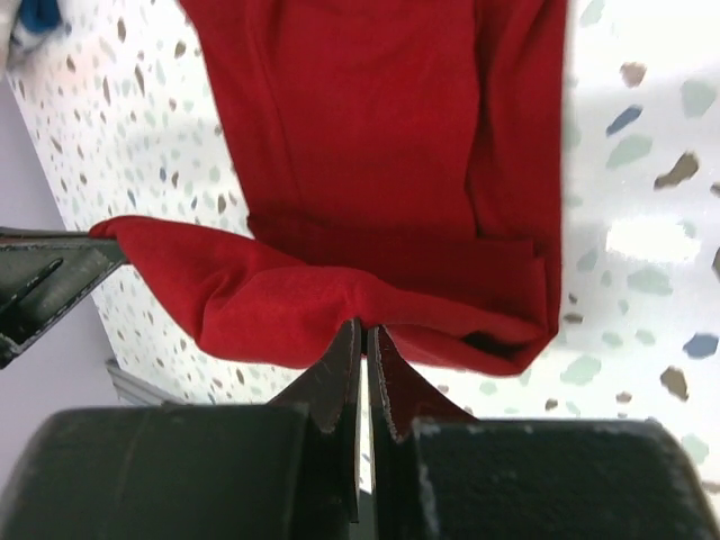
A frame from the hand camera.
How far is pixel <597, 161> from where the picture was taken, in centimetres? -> 21.6 centimetres
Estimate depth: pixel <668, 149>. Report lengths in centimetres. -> 19.7 centimetres
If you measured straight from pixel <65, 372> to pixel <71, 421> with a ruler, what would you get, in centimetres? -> 87.0 centimetres
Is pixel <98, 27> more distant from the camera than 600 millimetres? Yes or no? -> no
